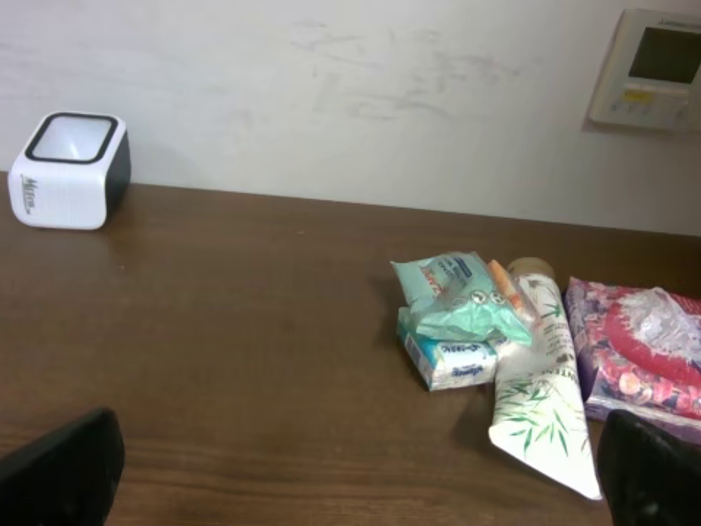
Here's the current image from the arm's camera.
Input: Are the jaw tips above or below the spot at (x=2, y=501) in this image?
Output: above
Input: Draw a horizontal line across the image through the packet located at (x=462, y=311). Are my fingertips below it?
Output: yes
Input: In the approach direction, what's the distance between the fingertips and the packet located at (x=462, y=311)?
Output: around 0.22m
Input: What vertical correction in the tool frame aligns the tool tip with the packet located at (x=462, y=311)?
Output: down: 0.10m
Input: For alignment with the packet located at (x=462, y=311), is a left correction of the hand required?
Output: no
